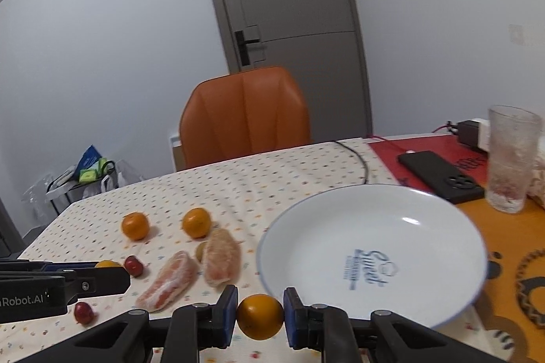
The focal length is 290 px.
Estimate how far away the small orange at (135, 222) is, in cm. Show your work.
Physical size ≈ 4.1 cm
Edge pixels: (135, 211), (135, 240)
Apparent size = 240 - 211 = 29 px
Distance = focal length * physical size / apparent size = 290 * 4.1 / 29 = 41.0 cm
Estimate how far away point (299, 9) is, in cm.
148.8
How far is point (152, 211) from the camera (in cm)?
47.8
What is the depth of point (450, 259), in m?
0.228
